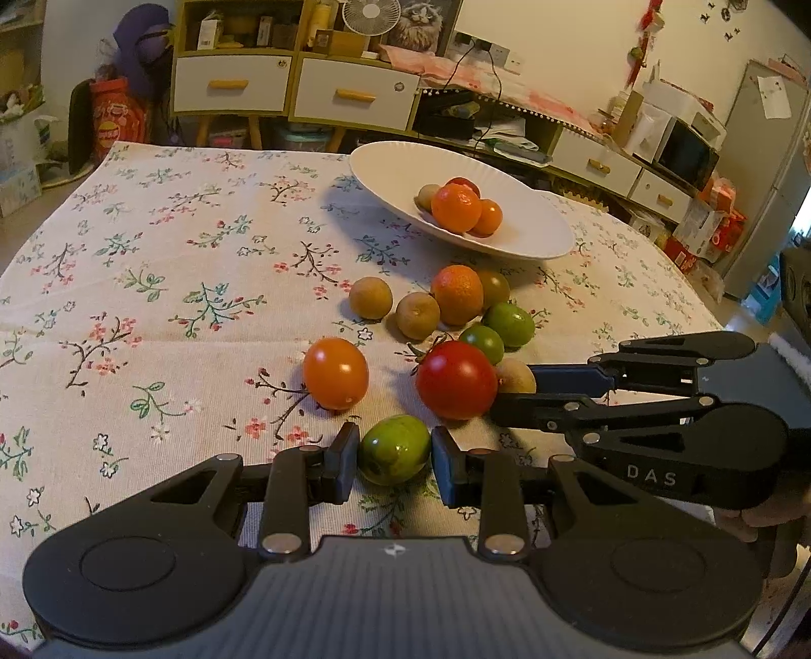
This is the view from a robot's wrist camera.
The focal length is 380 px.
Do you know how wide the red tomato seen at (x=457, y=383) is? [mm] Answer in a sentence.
A grasp on the red tomato seen at (x=457, y=383) requires a jaw opening of about 37 mm.

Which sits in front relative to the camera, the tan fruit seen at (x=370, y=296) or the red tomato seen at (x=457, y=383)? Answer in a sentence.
Of the tan fruit seen at (x=370, y=296) and the red tomato seen at (x=457, y=383), the shallower in depth is the red tomato.

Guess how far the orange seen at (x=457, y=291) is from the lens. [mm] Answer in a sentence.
Relative to the camera, the orange seen at (x=457, y=291) sits at a depth of 219 mm.

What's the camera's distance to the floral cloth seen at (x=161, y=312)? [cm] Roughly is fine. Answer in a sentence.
The camera is separated from the floral cloth seen at (x=161, y=312) by 18 cm.

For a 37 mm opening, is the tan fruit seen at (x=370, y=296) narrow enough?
Yes.

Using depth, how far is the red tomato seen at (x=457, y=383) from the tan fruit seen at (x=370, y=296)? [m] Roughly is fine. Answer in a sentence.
The 3D distance between the red tomato seen at (x=457, y=383) and the tan fruit seen at (x=370, y=296) comes to 0.07 m.

